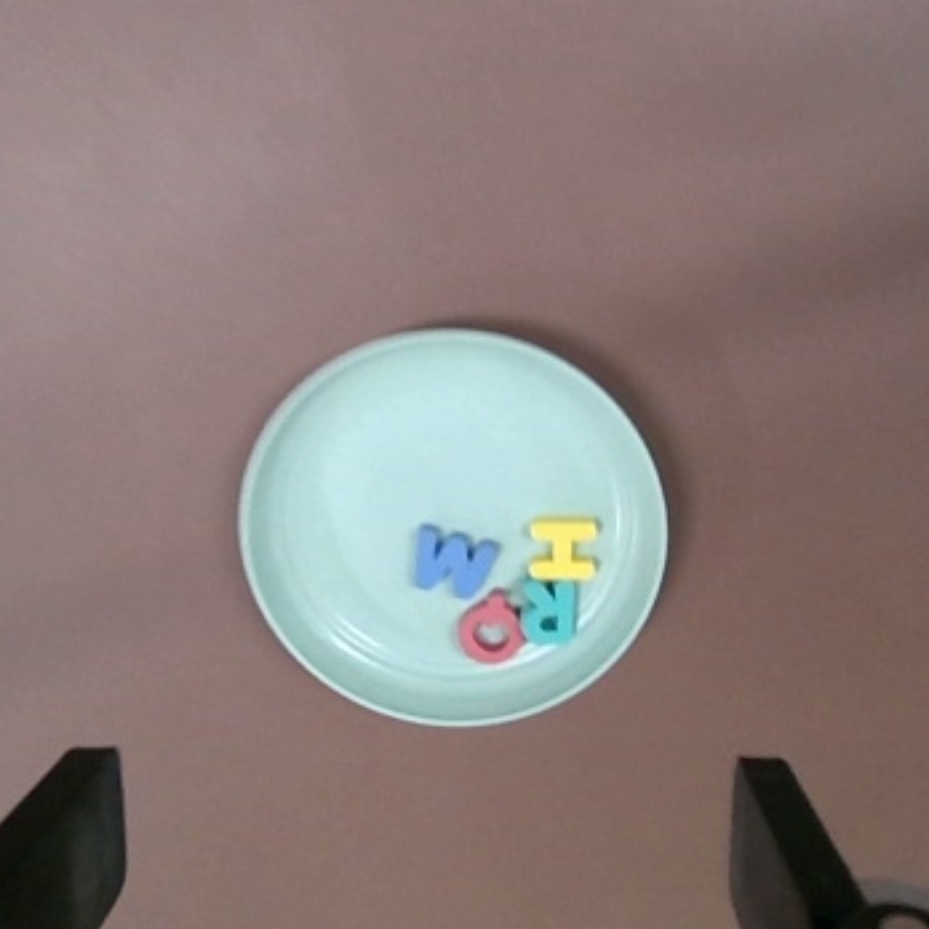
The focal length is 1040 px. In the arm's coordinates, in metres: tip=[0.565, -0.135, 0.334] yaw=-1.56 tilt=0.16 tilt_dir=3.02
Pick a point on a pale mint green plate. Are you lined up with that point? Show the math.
Pale mint green plate: at (473, 433)
Going straight down, the gripper lands at: (488, 378)
Error right in the image ≈ -0.007 m
Error up in the image ≈ -0.028 m
Image right, in the arm's axes = (cos(yaw), sin(yaw)) = (cos(-1.56), sin(-1.56)) = (0.011, -1.000)
Image up, in the arm's axes = (-sin(yaw), cos(yaw)) = (1.000, 0.011)
Move = error right * image right + error up * image up = -0.007 * (0.011, -1.000) + (-0.028) * (1.000, 0.011) = (-0.028, 0.007) m
Target = tip + move = (0.565, -0.135) + (-0.028, 0.007) = (0.537, -0.128) m
Length of the move = sqrt((-0.028)^2 + 0.007^2) = 0.029 m
Lined up (within 0.02 m)? 0.029 >= 0.02, so no
